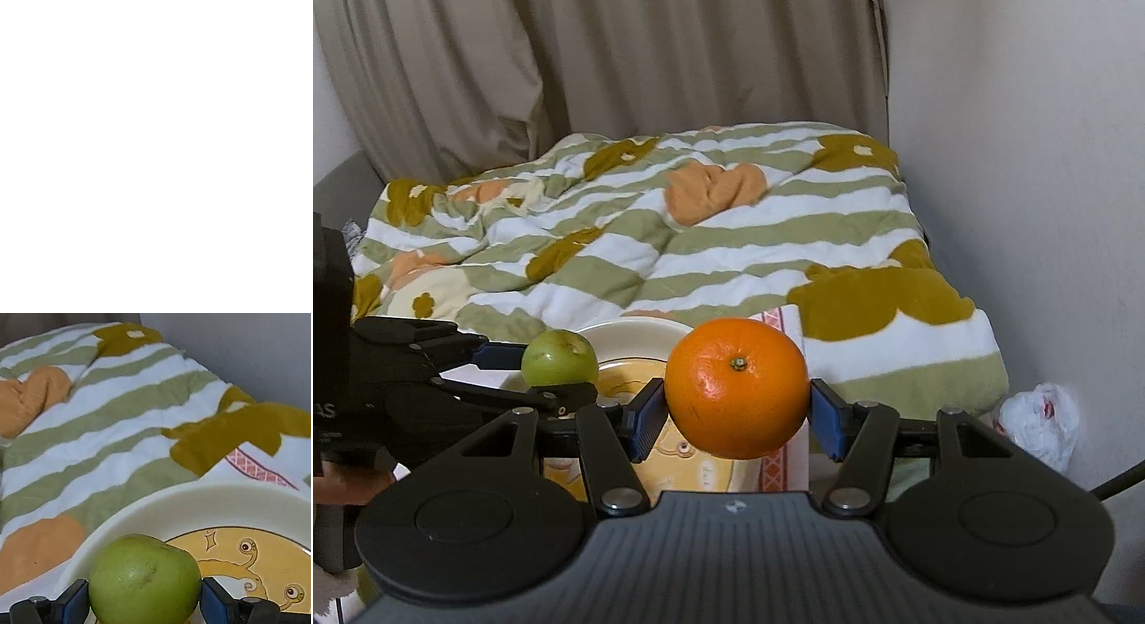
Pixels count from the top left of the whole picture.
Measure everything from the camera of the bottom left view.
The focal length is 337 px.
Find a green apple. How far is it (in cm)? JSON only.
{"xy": [145, 587], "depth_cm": 13.4}
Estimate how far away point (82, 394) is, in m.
0.672
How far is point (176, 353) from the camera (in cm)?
72.7
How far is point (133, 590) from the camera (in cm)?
13.4
